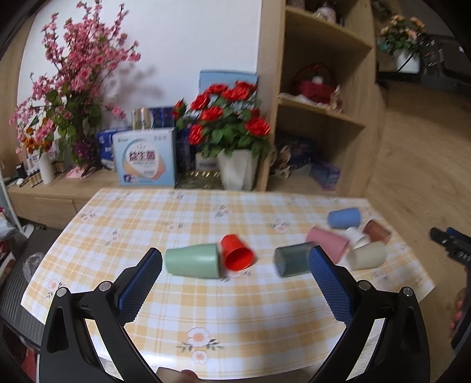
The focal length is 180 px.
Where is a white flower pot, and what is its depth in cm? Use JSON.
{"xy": [238, 169], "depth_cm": 66.2}
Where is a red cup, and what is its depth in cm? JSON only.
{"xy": [238, 255], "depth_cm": 39.6}
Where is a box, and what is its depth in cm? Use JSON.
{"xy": [144, 154], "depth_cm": 67.2}
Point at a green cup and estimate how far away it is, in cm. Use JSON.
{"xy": [198, 261], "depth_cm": 31.8}
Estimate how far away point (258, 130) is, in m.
0.52
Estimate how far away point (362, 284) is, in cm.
6.3
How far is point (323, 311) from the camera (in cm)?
27.9
